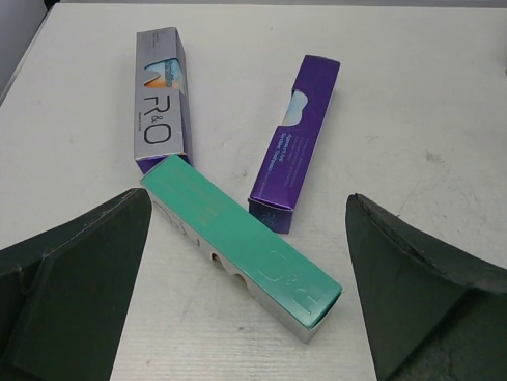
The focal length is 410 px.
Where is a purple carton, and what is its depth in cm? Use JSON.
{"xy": [277, 187], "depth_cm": 34.2}
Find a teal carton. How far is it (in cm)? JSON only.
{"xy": [296, 291], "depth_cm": 29.1}
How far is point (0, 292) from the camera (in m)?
0.066
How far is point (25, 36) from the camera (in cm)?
57.8
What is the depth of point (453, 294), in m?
0.067
